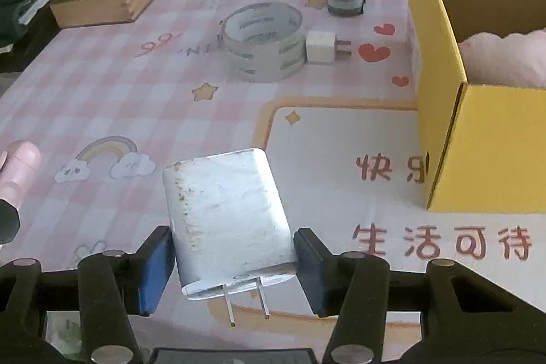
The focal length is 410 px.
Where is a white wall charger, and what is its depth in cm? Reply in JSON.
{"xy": [226, 219], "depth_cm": 13.7}
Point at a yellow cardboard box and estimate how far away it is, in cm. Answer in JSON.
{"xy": [535, 148], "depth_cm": 19.6}
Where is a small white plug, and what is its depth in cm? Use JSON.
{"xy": [325, 47], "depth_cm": 38.3}
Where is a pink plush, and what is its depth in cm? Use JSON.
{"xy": [508, 57], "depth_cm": 25.4}
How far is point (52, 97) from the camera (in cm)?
46.1
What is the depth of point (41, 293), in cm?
8.1
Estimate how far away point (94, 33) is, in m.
0.55
